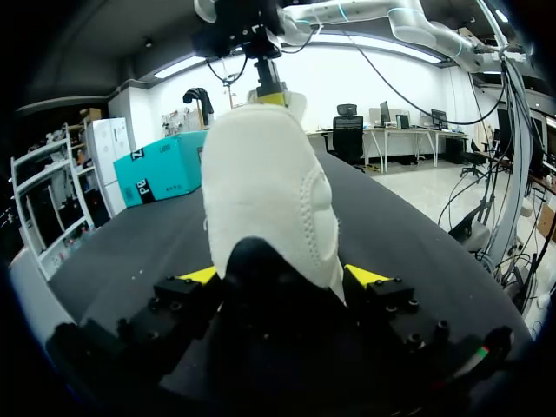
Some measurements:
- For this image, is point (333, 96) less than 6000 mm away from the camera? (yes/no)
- yes
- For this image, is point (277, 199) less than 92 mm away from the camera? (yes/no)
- yes
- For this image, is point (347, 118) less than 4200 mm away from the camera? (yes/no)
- yes
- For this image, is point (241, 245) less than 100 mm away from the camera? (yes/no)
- yes
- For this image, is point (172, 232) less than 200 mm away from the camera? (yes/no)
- no
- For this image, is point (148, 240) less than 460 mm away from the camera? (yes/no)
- yes
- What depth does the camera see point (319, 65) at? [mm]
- About 2602 mm from the camera.
